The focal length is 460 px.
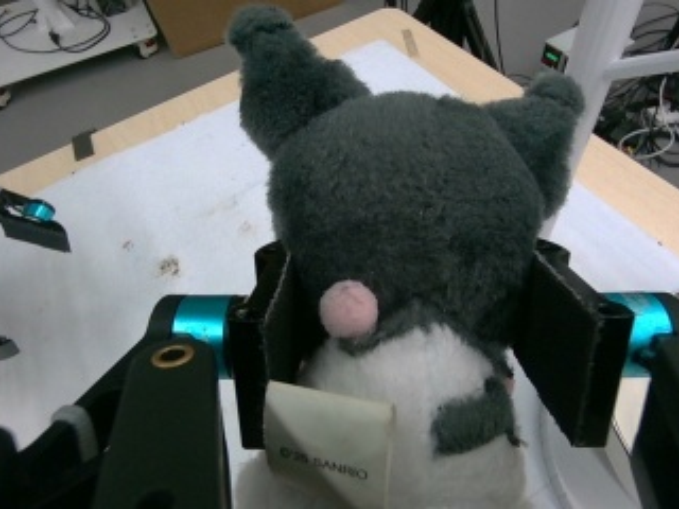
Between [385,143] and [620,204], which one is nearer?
[385,143]

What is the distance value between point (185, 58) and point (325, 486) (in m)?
1.955

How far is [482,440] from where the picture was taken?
7.6 cm

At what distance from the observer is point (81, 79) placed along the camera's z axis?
1.765 m

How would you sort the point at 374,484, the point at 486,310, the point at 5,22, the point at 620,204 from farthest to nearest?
the point at 5,22 → the point at 620,204 → the point at 486,310 → the point at 374,484

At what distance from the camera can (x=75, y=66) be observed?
1.820 metres

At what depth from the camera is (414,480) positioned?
2.88 inches

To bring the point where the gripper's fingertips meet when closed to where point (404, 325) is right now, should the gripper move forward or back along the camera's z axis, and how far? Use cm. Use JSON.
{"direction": "back", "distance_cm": 3.2}

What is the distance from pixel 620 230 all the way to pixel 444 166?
33.9 cm

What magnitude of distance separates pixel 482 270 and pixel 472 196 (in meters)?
0.014

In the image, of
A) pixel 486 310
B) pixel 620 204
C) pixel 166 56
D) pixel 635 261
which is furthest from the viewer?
pixel 166 56

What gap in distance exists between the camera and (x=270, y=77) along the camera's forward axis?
0.312ft

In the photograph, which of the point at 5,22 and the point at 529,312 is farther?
the point at 5,22

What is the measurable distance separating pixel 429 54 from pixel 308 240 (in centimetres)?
52.6

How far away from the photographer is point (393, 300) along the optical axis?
8.1 cm

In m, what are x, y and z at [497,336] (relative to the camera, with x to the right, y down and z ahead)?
(0.031, 0.016, 0.089)

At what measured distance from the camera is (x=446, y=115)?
0.284ft

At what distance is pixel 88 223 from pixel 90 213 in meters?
0.014

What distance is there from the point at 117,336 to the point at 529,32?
5.806 feet

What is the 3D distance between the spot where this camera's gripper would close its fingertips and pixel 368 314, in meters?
0.034

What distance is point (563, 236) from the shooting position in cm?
35.5

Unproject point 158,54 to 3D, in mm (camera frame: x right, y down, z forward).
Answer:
(-701, -777, 1805)

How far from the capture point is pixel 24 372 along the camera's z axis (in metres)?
0.358

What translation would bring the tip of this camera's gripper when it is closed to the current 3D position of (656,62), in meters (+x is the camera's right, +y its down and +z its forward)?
(0.100, -0.075, 0.047)

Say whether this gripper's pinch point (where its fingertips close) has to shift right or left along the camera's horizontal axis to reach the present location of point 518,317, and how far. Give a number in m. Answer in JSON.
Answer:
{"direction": "right", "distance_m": 0.023}

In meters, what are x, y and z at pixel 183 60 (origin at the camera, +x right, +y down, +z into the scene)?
(-0.587, -0.733, 1.759)

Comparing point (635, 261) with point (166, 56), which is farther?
point (166, 56)
